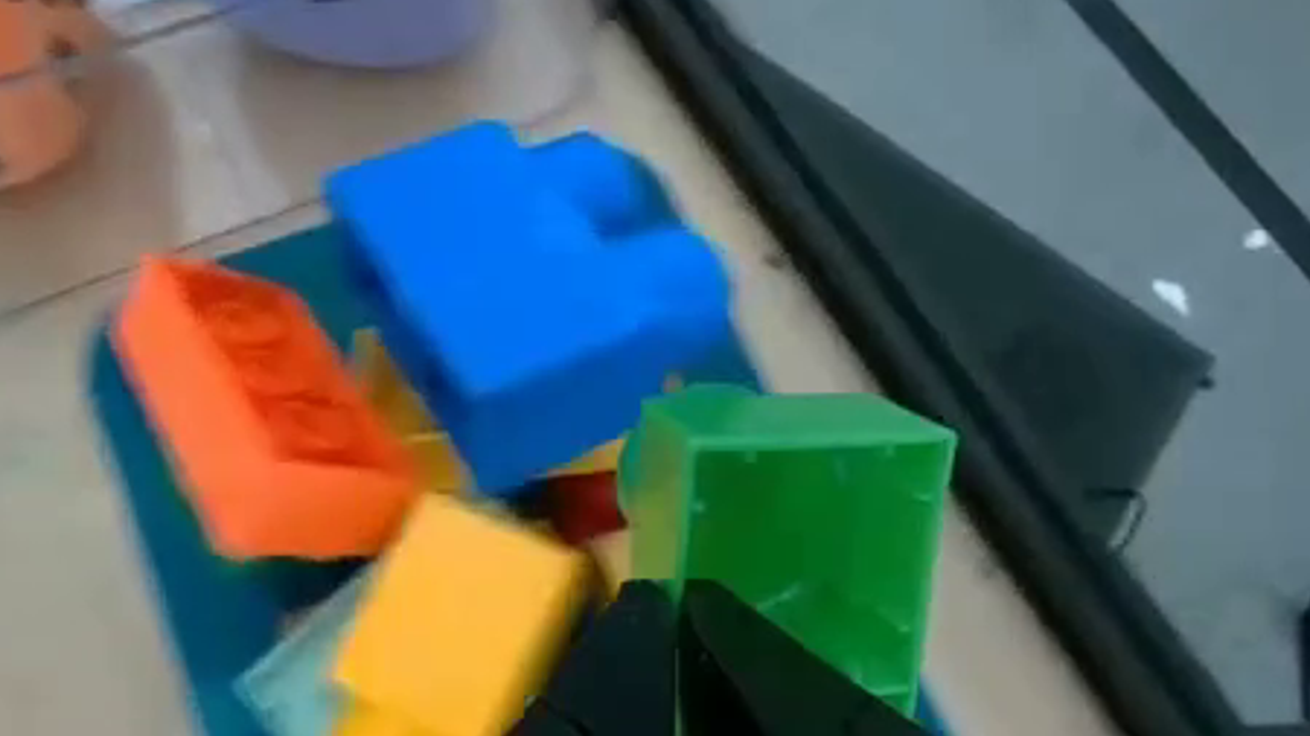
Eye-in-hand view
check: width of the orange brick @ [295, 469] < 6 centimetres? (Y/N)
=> Y
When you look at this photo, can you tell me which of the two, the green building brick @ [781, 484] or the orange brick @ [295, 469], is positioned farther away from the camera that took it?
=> the orange brick
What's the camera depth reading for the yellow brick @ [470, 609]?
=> ~16.1 centimetres
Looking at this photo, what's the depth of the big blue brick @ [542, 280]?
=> ~16.5 centimetres
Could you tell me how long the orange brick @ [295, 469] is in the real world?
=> ~6.2 centimetres
